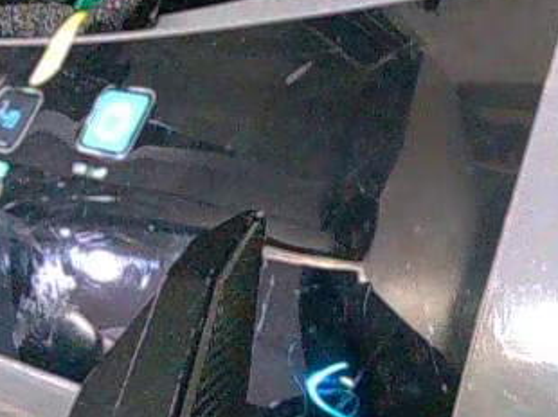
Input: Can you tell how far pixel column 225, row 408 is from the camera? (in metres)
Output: 0.089
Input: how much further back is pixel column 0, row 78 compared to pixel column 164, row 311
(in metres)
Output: 0.124
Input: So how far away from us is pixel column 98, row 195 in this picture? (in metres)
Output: 0.173
